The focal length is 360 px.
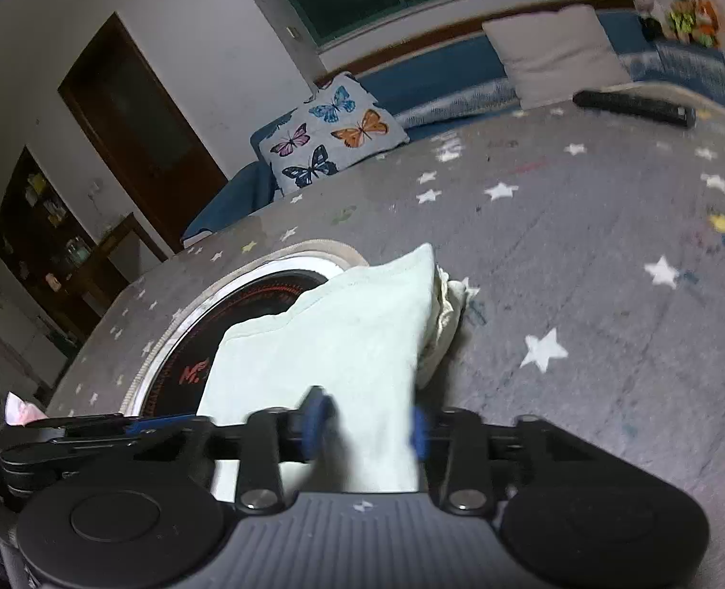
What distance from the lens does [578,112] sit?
1.063 ft

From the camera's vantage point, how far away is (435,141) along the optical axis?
0.427 metres

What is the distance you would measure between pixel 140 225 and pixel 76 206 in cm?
79.0

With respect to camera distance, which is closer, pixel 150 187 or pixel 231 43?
pixel 231 43

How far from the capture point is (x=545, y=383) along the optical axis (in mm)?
141

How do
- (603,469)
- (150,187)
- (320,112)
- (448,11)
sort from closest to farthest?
(603,469) → (320,112) → (448,11) → (150,187)

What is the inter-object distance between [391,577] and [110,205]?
311.1 centimetres

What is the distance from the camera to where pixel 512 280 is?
195 millimetres

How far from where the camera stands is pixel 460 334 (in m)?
0.184

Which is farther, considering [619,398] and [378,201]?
[378,201]

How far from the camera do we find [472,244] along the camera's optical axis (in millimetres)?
238

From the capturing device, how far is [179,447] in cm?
7.2

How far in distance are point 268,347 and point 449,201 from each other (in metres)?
0.196

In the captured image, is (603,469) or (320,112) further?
(320,112)

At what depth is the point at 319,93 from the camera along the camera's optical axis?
4.909 ft

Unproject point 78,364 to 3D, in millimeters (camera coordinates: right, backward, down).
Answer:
(-580, -544, 136)

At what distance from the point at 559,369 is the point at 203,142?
2323 mm

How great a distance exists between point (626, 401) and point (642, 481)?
87mm

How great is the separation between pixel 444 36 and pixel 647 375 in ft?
6.860

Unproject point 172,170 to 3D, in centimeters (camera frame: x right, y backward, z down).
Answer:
(-141.8, -228.4, -94.5)

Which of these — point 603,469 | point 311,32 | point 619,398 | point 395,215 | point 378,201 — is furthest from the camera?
point 311,32

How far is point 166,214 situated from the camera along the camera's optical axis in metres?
2.418

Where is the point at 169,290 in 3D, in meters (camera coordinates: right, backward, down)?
(-0.303, -0.503, -0.008)
